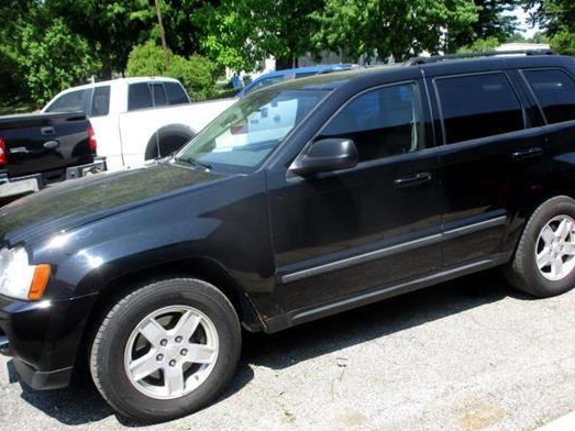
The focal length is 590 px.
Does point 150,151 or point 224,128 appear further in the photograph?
point 150,151

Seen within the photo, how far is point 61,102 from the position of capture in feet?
37.1

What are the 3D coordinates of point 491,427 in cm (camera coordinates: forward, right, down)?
(294, 103, 106)

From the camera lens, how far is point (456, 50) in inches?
1030

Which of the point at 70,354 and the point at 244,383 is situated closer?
the point at 70,354

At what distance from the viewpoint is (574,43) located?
170 feet

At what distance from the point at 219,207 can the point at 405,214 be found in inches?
49.4

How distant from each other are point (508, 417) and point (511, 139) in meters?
2.02

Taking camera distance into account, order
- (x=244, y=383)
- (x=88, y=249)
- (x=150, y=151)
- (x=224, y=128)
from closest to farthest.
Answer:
1. (x=88, y=249)
2. (x=244, y=383)
3. (x=224, y=128)
4. (x=150, y=151)

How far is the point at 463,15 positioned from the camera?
22516mm

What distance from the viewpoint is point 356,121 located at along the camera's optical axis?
3713 mm

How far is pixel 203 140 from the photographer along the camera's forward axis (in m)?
4.32

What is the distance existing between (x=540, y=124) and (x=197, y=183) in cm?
262

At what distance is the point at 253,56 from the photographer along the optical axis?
29699mm

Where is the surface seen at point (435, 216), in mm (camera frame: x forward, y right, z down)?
(3893, 986, 4)

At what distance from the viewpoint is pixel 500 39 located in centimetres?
3507

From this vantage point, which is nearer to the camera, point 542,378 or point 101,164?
point 542,378

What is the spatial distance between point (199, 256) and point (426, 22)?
21.8 m

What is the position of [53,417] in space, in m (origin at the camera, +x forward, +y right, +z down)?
(3.30, -1.31, 1.12)

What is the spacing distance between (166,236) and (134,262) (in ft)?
0.68

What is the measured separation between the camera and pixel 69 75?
2706 centimetres

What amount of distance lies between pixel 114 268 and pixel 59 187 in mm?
1402

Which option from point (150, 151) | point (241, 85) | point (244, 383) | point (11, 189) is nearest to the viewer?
point (244, 383)
